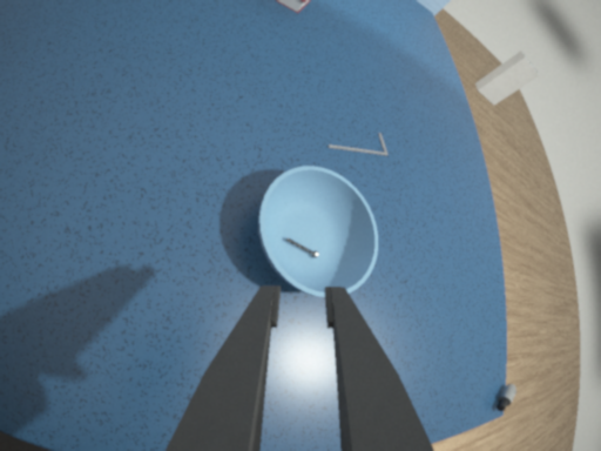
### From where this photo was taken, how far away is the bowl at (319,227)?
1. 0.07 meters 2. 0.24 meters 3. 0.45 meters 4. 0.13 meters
2.

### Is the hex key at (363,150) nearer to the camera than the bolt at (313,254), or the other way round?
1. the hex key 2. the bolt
2.

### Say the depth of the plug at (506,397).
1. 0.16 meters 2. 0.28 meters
2.

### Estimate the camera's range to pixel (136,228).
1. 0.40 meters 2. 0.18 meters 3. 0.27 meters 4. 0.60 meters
2.

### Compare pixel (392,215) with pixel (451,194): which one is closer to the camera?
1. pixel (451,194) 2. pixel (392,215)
2.

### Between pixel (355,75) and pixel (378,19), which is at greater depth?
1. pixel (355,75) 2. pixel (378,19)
2.

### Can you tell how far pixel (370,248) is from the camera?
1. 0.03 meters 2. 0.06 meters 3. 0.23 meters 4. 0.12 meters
3.

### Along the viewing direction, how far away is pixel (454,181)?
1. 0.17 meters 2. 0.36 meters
2.

